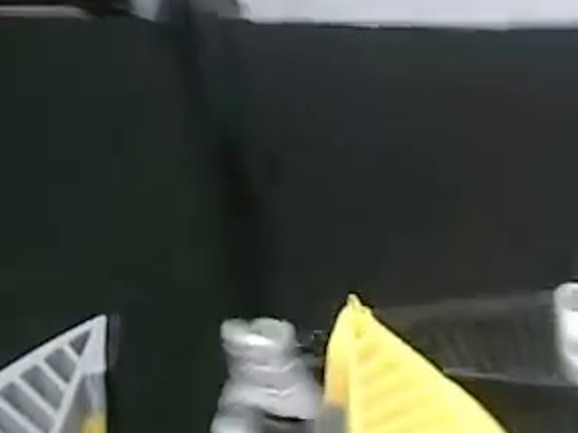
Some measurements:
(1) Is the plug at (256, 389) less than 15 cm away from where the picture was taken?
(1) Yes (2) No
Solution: 2
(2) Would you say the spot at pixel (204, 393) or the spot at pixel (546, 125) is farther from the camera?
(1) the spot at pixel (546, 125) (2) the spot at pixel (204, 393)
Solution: 1
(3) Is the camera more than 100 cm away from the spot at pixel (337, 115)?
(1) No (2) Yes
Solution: 1
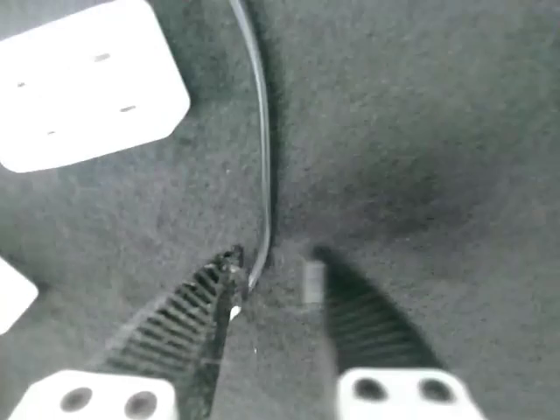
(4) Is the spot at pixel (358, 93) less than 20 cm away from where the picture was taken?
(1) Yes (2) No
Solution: 1
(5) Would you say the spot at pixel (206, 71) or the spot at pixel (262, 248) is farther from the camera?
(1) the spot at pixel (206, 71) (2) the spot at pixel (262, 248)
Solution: 2
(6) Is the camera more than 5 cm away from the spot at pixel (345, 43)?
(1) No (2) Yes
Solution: 2
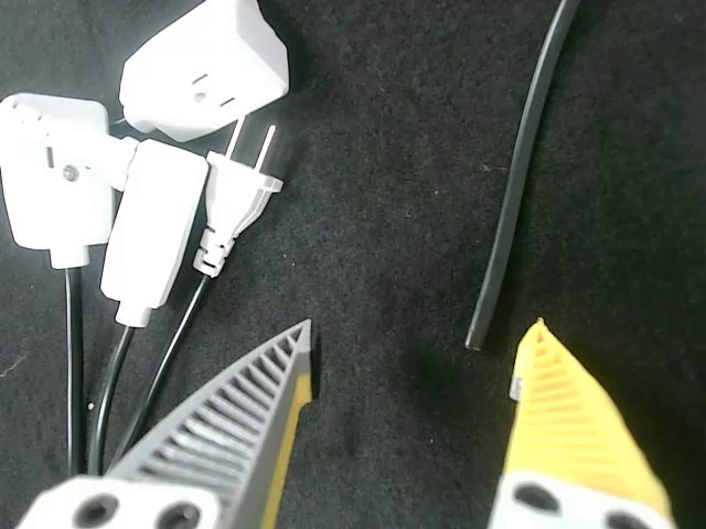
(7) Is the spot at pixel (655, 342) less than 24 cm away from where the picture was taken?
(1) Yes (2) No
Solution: 1
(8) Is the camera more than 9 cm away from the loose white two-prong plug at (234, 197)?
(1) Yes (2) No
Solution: 1
